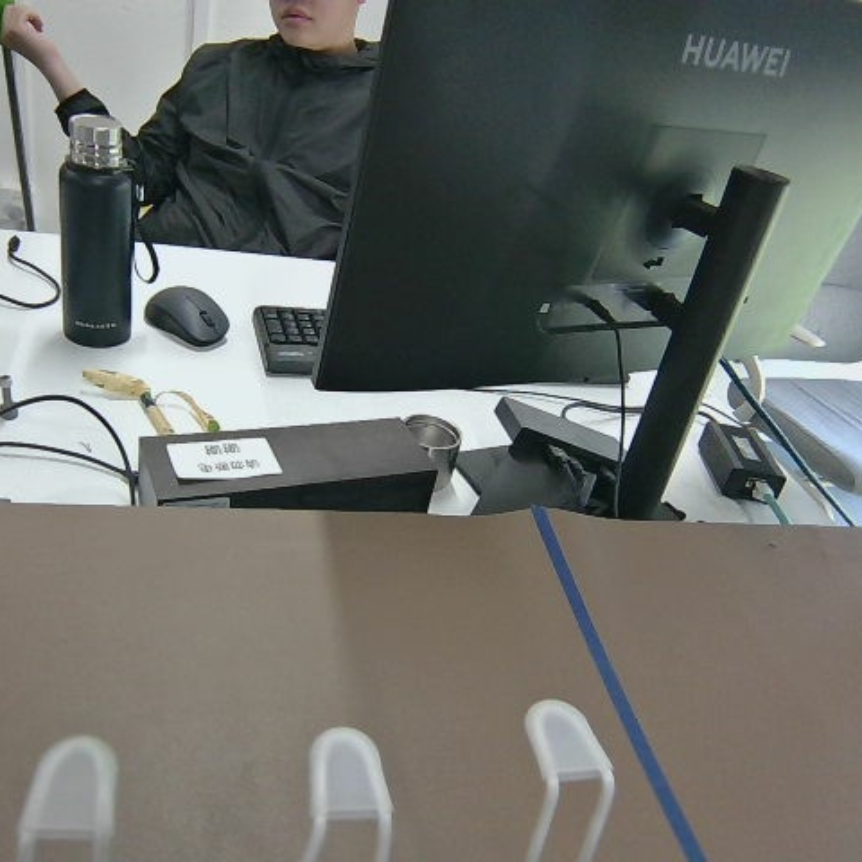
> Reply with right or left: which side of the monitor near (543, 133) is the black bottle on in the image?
left
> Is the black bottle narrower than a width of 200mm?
yes
